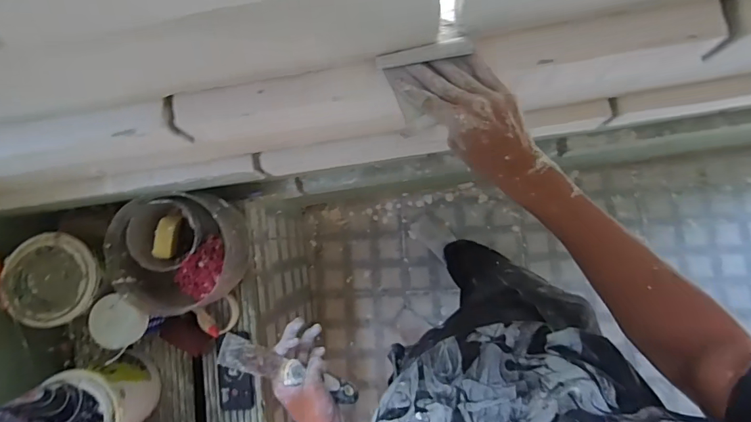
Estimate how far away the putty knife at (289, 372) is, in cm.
55.3
